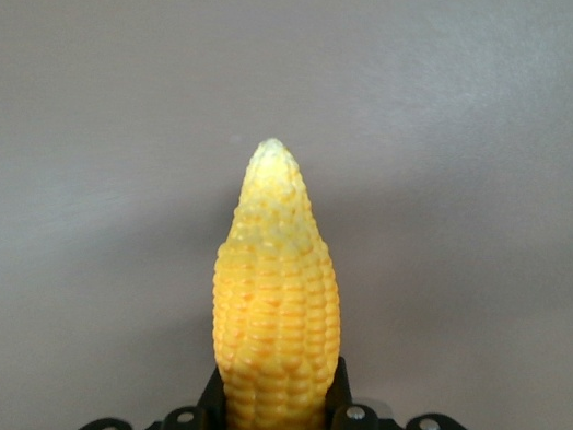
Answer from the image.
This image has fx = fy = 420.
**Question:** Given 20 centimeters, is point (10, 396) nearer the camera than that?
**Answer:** No.

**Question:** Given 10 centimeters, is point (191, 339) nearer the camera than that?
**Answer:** No.

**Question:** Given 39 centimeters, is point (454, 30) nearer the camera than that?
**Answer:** Yes.

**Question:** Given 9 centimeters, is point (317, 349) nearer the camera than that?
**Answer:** No.

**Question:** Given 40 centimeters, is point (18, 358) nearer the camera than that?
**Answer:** Yes.

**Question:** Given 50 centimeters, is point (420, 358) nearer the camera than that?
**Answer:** Yes.

